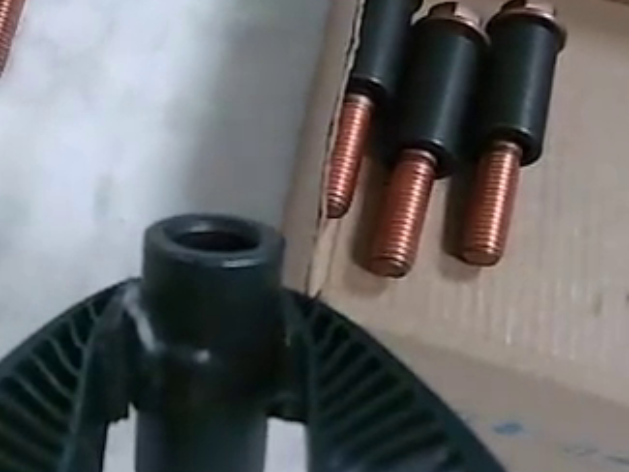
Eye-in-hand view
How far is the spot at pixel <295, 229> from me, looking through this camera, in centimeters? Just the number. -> 17.4
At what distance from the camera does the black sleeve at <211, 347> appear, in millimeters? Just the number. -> 115
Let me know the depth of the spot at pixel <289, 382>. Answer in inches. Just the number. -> 4.7
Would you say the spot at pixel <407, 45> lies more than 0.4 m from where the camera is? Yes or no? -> no
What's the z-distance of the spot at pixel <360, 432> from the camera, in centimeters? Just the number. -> 10.1
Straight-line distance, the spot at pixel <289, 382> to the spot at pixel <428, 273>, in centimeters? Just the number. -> 8.3
